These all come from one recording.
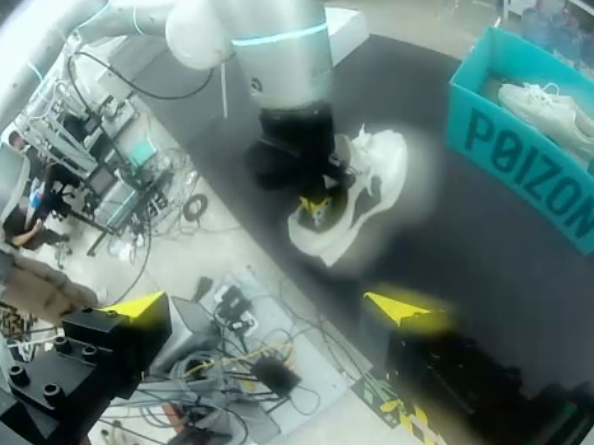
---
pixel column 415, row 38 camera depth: 166.8 cm
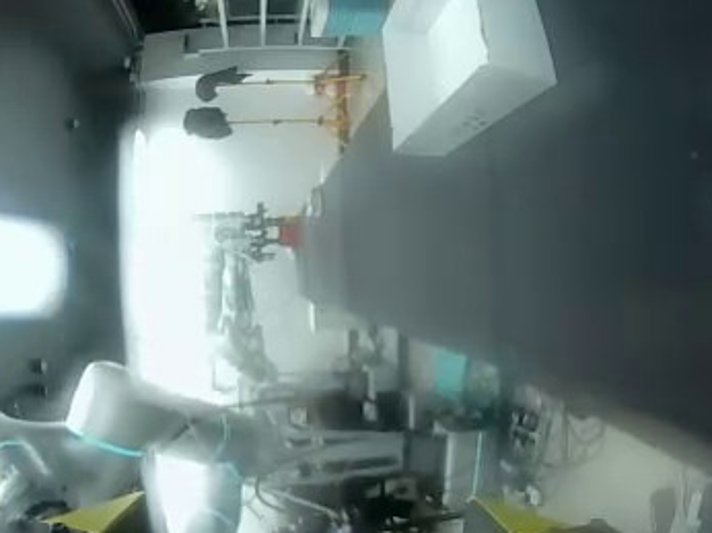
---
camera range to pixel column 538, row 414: 156.3 cm
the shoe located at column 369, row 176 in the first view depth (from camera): 42.9 cm
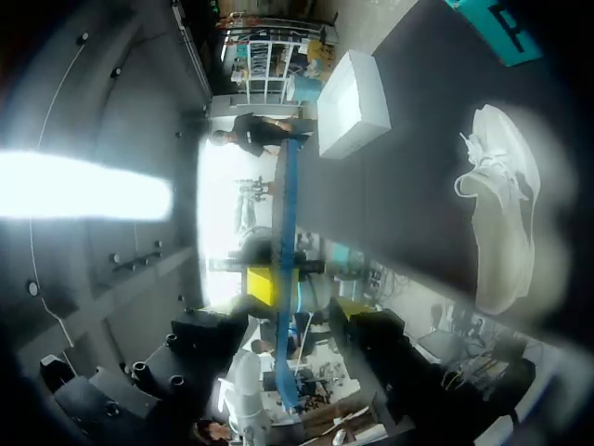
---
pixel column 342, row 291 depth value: 189.4 cm
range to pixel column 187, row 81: 314.9 cm
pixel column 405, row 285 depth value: 133.3 cm
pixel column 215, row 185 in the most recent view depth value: 445.0 cm
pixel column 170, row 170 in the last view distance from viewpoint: 365.3 cm
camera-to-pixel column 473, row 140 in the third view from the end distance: 39.6 cm
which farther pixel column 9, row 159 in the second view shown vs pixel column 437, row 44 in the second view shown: pixel column 9, row 159 in the second view shown
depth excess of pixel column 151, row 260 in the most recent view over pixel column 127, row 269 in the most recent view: 68.5 cm
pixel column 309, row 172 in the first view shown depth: 32.7 cm
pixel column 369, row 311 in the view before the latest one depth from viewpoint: 147.6 cm
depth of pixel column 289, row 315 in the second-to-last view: 434.4 cm
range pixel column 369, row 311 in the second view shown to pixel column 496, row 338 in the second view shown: 84.7 cm
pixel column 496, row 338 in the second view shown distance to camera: 64.9 cm
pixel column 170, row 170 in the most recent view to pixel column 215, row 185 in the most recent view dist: 120.1 cm
